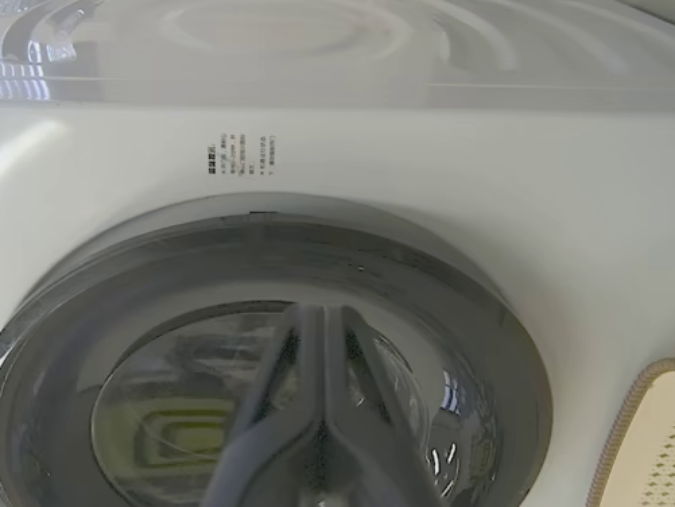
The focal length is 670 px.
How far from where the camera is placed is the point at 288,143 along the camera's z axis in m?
0.415

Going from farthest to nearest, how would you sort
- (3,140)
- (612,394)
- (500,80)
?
1. (612,394)
2. (500,80)
3. (3,140)

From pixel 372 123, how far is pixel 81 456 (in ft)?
1.211

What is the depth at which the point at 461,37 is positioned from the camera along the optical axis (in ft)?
1.908

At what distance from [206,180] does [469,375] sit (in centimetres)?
23.9

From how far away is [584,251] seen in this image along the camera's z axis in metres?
0.482

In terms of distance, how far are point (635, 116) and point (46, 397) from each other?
0.456 m

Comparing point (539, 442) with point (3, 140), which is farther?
point (539, 442)

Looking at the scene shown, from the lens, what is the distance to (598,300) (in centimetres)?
50.8

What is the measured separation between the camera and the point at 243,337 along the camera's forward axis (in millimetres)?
489

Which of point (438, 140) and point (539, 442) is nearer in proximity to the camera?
point (438, 140)

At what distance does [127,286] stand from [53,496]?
0.251 metres

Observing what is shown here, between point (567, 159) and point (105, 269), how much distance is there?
30.8 centimetres

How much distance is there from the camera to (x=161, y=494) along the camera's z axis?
60.3 centimetres

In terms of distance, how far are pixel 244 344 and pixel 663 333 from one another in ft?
1.068

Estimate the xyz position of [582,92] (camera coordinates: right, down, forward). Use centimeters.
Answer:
(17.1, -11.3, 46.4)

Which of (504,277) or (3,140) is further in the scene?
(504,277)

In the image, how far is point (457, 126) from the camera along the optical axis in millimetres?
419

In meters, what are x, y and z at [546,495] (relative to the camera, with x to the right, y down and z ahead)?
(0.192, 0.222, 0.632)

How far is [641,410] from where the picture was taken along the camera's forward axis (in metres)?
0.562

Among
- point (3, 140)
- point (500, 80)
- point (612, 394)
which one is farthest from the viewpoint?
point (612, 394)

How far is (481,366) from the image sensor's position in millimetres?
488

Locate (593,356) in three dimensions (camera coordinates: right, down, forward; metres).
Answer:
(0.202, 0.081, 0.539)
